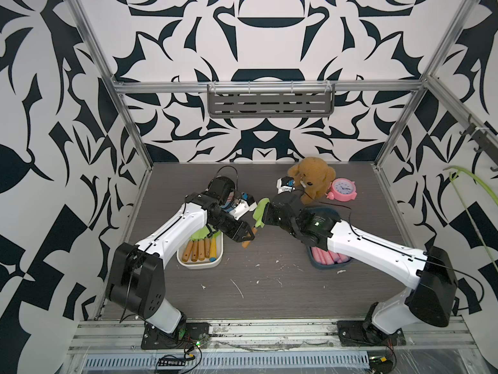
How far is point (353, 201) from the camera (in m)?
1.088
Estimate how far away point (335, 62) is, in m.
0.891
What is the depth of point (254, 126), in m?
1.110
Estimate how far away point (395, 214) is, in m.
1.081
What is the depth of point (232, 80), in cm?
94.4
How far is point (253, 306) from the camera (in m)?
0.818
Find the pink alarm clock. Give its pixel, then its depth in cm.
(341, 189), 110.1 cm
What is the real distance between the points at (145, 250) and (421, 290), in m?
0.498
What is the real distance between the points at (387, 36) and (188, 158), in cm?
97.7
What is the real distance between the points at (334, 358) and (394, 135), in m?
0.935
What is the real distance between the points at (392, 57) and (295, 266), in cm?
84.3
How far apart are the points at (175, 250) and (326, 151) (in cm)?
95.8
